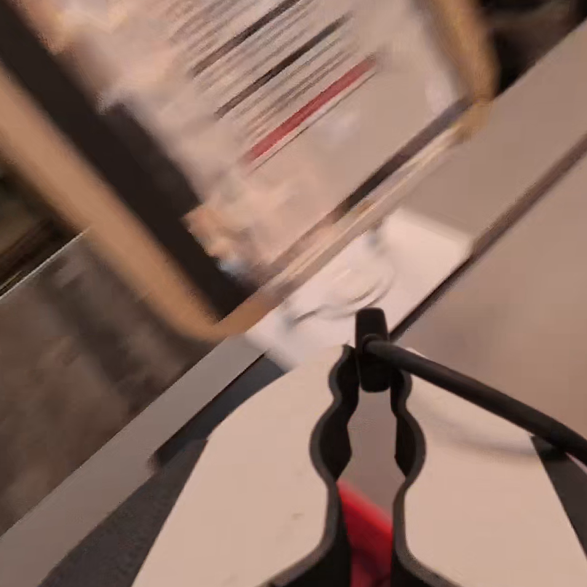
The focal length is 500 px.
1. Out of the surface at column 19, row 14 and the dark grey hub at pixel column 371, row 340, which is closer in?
The dark grey hub at pixel column 371, row 340 is closer.
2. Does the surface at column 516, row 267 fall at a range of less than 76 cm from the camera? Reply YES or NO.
YES
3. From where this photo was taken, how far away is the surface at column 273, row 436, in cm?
It's about 9.3 cm away.
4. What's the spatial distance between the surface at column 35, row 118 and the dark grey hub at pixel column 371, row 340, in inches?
Just about 11.5 in.
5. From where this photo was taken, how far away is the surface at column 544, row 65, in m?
Maybe 0.705 m.
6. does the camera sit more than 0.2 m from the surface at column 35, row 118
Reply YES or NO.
YES
